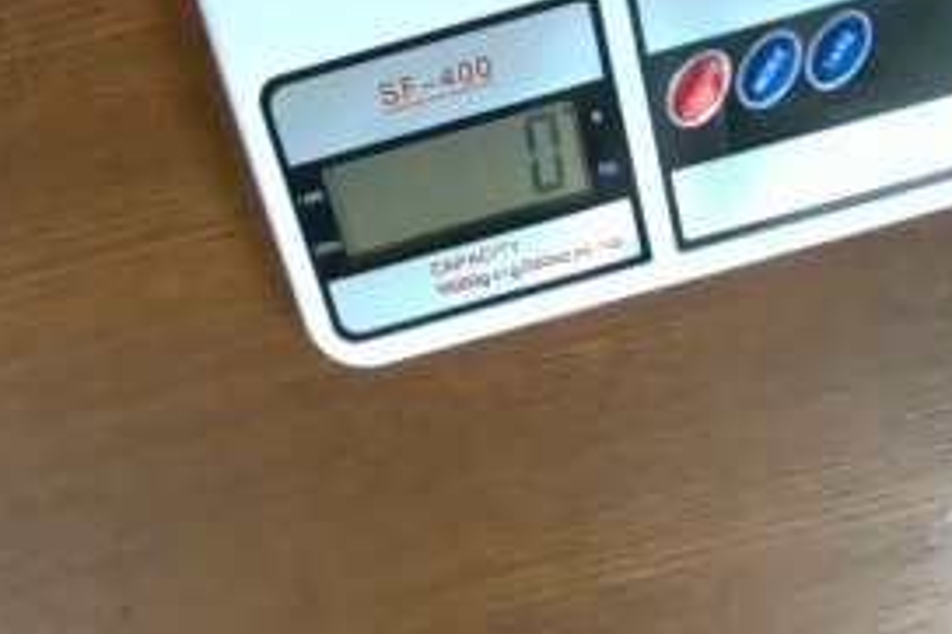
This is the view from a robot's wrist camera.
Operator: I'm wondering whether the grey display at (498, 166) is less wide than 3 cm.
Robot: yes
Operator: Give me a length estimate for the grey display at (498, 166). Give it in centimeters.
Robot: about 5.2 cm
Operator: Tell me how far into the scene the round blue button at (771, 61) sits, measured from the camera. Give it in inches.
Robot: about 8.9 in
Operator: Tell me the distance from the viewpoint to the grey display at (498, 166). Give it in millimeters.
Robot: about 229 mm
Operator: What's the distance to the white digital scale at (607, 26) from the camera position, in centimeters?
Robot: about 22.1 cm
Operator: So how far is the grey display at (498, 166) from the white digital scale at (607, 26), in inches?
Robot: about 1.3 in
